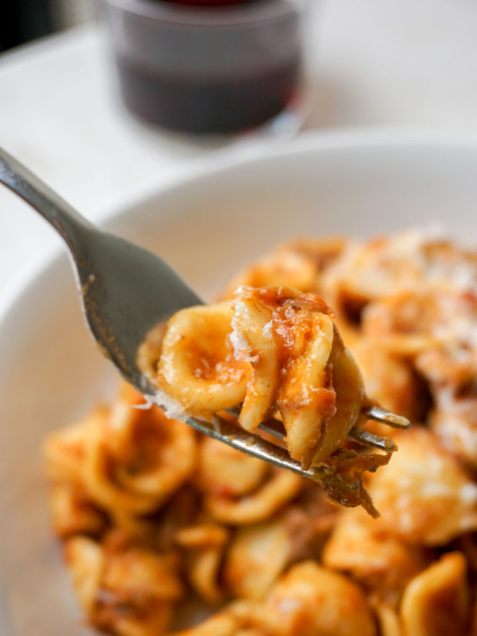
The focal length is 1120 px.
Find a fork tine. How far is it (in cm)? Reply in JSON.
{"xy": [351, 436], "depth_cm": 21.5}
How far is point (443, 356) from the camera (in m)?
0.298
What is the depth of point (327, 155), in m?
0.365
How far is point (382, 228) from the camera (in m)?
0.372
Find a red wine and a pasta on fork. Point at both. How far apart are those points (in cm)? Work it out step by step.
Red wine: at (208, 98), depth ≈ 38.8 cm
Pasta on fork: at (266, 368), depth ≈ 20.6 cm
Difference across the image ≈ 8.7 cm
Depth difference = 38.8 - 20.6 = 18.2 cm
Straight-line distance = √(difference across the image² + depth difference²) = √(8.7² + 18.2²) = 20.2 cm
